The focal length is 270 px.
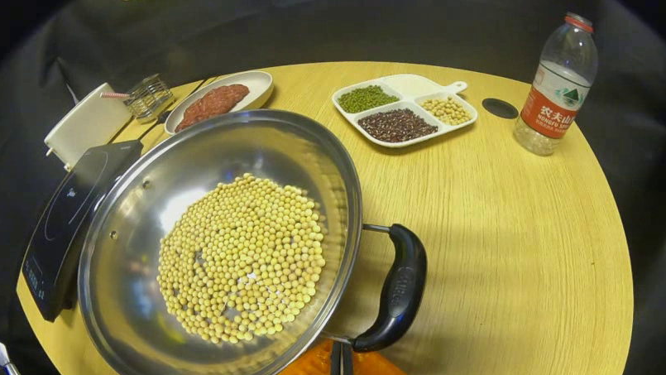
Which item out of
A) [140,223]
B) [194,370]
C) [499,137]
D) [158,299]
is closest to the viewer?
[194,370]

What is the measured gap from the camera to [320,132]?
20.5cm

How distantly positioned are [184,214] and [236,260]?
0.097 metres

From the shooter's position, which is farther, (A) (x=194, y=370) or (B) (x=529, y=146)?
(B) (x=529, y=146)

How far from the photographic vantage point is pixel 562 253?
166 mm

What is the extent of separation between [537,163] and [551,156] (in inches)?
1.45

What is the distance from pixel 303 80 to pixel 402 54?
200 millimetres

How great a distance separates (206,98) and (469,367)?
0.540m

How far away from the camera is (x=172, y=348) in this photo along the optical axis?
0.146 m

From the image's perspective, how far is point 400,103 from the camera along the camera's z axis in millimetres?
321

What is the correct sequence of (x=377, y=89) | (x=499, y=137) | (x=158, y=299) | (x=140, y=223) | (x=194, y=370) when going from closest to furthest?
1. (x=194, y=370)
2. (x=158, y=299)
3. (x=140, y=223)
4. (x=499, y=137)
5. (x=377, y=89)

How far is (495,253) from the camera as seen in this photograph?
182 millimetres

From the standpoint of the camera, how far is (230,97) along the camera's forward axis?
0.423 m

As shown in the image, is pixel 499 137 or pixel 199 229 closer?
pixel 199 229

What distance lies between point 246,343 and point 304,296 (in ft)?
0.206

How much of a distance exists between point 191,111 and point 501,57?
1.900 ft

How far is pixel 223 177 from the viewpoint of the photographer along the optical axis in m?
0.269

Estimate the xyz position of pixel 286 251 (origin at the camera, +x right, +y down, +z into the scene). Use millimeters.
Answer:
(-37, 57, 204)

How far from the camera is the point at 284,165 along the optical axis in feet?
0.811

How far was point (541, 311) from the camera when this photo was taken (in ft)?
0.452

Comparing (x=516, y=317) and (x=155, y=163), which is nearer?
(x=516, y=317)

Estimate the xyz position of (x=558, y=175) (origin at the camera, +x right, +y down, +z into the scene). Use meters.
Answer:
(0.256, -0.030, 0.224)

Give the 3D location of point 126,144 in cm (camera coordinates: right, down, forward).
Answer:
(-33.1, -9.8, 32.9)
